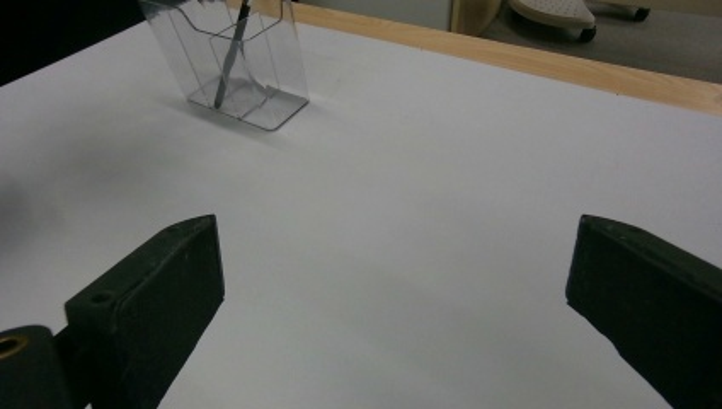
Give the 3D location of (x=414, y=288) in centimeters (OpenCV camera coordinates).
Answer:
(3.3, 5.1, 22.3)

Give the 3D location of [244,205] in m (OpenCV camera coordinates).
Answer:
(-0.087, 0.001, 0.279)

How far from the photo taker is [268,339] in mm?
209

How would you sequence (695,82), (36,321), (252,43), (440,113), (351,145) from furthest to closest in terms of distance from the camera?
(695,82)
(440,113)
(351,145)
(252,43)
(36,321)

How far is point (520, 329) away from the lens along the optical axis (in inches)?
7.96

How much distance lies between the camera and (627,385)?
0.590ft

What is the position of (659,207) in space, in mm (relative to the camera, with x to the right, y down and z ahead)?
(204, 2, 250)

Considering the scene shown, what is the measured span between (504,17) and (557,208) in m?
1.85

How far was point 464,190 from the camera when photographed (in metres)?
0.27

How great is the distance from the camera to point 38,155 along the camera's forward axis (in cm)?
33.8

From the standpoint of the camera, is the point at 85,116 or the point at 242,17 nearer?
the point at 242,17

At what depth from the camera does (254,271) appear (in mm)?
239

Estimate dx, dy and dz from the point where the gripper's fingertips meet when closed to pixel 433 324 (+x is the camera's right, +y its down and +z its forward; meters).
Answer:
(0.032, 0.061, 0.096)

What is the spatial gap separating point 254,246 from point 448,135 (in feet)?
0.60

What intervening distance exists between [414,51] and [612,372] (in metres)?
0.35

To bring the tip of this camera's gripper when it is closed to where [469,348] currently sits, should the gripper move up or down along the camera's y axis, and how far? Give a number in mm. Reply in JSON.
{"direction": "down", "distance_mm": 71}

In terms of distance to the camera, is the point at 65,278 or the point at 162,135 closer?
the point at 65,278

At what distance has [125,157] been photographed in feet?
1.08

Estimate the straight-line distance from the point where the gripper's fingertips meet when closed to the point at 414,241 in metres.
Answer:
0.14

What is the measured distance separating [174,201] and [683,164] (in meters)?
0.39

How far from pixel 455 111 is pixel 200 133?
237 mm

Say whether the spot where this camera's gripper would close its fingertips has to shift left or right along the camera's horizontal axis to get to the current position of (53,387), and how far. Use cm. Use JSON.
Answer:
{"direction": "left", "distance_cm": 4.9}

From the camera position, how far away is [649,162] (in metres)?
0.28

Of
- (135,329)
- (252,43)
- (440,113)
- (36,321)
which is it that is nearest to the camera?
(135,329)

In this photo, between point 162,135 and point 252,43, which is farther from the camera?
point 162,135

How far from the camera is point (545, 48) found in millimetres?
1558

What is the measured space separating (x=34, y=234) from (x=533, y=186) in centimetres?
37.2
